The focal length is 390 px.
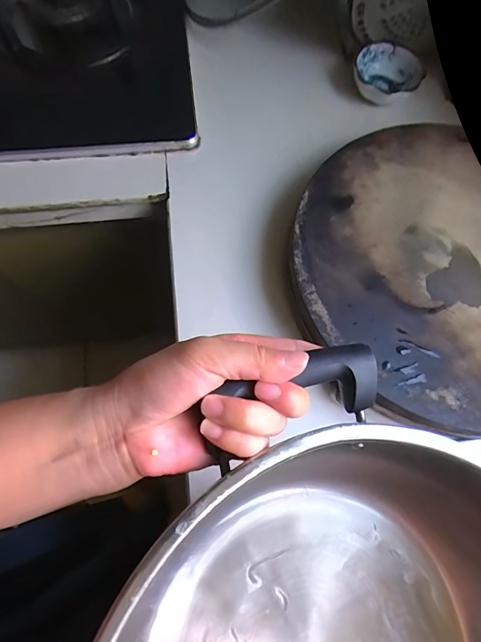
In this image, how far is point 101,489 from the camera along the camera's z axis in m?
0.209

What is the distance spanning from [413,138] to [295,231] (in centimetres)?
21.2

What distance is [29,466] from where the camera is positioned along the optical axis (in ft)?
0.654

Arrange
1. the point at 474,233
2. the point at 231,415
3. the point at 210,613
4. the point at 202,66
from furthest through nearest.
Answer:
the point at 202,66
the point at 474,233
the point at 210,613
the point at 231,415

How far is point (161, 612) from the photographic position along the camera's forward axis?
271 millimetres

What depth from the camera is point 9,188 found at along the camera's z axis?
1.820 ft

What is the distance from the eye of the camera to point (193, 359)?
0.193 metres

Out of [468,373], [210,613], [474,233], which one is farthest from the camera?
[474,233]

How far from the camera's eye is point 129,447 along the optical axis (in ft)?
0.642

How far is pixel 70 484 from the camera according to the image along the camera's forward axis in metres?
0.203

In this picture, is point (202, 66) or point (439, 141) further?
point (202, 66)

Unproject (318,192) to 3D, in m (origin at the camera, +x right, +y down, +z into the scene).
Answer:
(0.094, -0.154, 0.462)

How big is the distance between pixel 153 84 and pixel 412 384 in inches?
26.25

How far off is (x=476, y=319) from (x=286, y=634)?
354 mm

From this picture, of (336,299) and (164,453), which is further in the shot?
(336,299)

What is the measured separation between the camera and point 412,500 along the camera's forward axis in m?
0.307

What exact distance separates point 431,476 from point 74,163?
0.560m

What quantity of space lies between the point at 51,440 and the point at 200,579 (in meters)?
0.171

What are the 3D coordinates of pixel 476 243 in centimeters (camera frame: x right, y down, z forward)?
(27.9, -9.1, 45.8)

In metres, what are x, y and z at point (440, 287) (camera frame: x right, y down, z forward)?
(0.225, -0.038, 0.436)

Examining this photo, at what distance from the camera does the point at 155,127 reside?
874mm

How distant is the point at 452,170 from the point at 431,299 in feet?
0.617

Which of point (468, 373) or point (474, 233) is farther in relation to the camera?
point (474, 233)
